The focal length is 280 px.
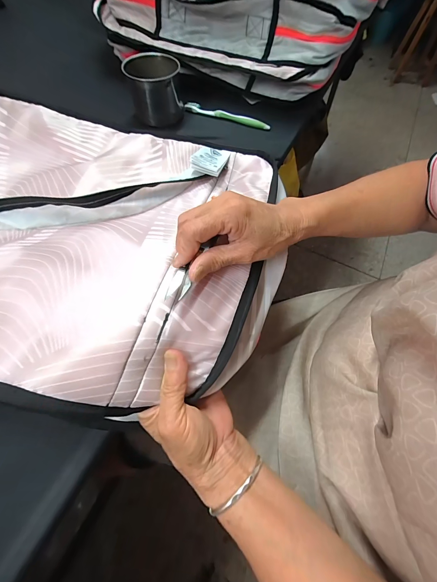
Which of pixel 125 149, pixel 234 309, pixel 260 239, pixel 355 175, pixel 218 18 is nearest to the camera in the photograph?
pixel 260 239

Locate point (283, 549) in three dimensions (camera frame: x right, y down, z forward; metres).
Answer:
(0.051, 0.194, 0.238)

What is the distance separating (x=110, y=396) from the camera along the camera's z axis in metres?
0.249

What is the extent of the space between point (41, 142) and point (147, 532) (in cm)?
105.0

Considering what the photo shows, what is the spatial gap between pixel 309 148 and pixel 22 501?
1.164m

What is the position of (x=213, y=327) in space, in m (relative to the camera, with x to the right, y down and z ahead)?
(-0.004, 0.032, 0.274)

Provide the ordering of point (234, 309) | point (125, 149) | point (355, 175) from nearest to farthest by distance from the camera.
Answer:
point (234, 309) → point (125, 149) → point (355, 175)

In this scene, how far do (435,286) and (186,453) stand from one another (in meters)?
0.234

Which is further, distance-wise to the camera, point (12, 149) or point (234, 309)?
point (12, 149)

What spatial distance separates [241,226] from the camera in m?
0.240

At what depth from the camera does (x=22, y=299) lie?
278 millimetres

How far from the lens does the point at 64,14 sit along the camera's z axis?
74.5 cm

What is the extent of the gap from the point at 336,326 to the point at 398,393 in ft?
0.563

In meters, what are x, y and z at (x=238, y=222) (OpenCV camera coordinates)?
(0.018, -0.061, 0.237)

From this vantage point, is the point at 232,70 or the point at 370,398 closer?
the point at 370,398

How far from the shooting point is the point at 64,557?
2.464 feet

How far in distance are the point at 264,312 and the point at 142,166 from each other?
0.874 feet

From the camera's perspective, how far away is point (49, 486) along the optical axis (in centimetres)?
29.9

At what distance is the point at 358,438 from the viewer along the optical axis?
0.279 metres

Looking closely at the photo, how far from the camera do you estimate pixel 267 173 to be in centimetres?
37.1

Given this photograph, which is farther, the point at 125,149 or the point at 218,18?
the point at 218,18

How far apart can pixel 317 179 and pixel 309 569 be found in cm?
172.9

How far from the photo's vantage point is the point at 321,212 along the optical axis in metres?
0.274
